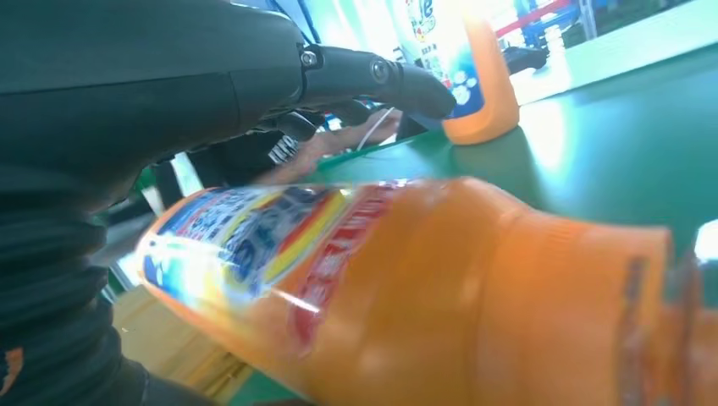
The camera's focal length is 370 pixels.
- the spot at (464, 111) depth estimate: 16.0 inches.
